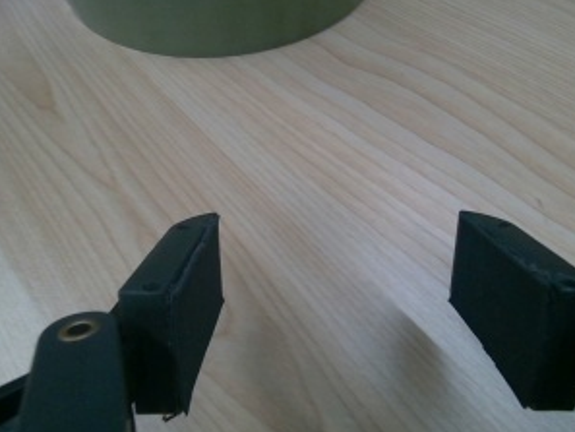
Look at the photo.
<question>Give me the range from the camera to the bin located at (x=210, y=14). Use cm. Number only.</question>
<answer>16.5</answer>
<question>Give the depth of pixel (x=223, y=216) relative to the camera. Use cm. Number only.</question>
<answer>13.9</answer>
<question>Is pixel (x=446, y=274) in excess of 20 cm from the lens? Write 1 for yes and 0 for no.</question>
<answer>0</answer>
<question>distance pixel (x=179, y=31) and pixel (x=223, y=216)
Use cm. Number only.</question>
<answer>8.6</answer>
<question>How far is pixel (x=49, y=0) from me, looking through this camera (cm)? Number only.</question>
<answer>21.0</answer>
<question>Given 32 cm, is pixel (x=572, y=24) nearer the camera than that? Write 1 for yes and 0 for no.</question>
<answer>1</answer>
